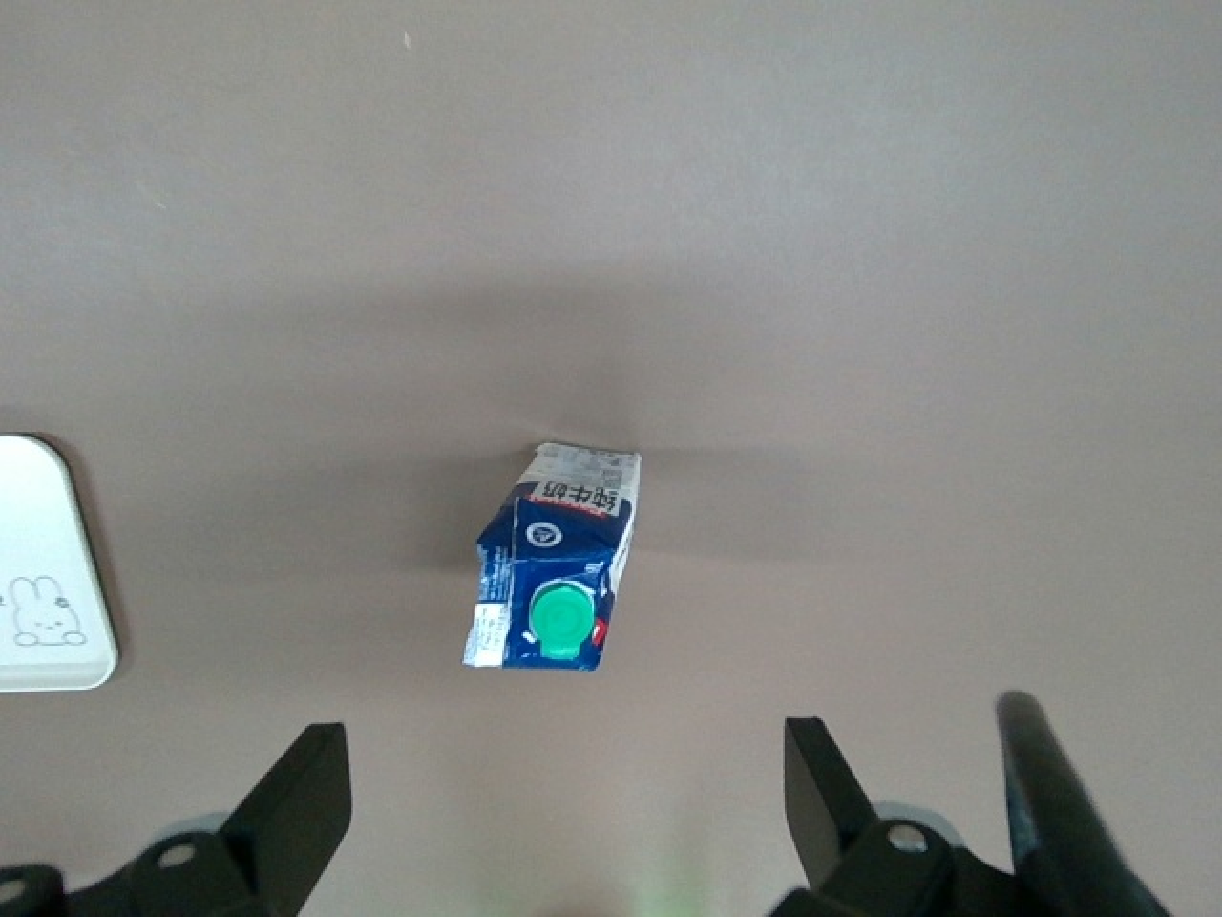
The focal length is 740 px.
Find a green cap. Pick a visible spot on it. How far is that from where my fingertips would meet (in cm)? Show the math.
Where the fingertips would meet: at (567, 730), depth ~ 16.4 cm
Green cap: at (562, 606), depth ~ 36.8 cm
Ahead = object depth - fingertip depth = 36.8 - 16.4 = 20.4 cm
Right of the fingertips ~ -1.6 cm
Down from the fingertips ~ 1.2 cm
Distance = sqrt(ahead**2 + right**2 + down**2) = sqrt(20.4**2 + (-1.6)**2 + 1.2**2) = 20.5 cm
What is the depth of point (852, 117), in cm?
46.7
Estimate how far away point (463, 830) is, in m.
0.655
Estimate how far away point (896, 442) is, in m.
0.531
